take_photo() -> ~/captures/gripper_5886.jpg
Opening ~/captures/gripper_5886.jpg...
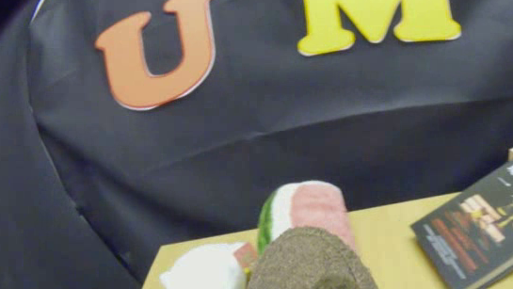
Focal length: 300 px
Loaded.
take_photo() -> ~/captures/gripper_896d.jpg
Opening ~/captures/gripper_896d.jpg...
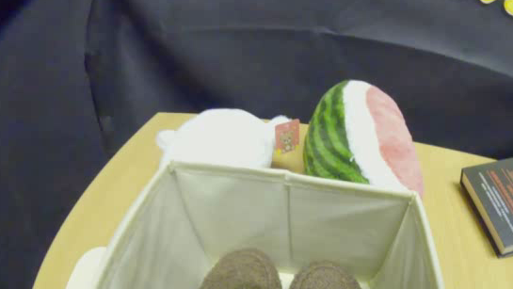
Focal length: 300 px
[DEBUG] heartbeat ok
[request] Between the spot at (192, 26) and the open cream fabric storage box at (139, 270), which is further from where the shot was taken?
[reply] the spot at (192, 26)
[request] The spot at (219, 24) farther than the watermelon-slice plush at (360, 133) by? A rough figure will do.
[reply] roughly 30 cm
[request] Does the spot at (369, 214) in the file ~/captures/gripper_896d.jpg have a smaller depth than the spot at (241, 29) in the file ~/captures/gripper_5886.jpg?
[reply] yes
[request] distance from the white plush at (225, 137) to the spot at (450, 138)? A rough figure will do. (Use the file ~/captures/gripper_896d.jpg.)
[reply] roughly 56 cm
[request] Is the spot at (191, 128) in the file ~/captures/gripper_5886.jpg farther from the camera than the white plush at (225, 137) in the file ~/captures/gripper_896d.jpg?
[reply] yes
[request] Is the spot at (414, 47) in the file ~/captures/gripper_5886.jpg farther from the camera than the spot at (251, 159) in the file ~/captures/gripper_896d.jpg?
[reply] yes
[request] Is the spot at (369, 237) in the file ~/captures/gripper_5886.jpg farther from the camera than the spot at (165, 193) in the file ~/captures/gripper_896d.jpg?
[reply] yes
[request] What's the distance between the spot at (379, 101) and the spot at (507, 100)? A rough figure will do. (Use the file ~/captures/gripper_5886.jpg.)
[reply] roughly 33 cm
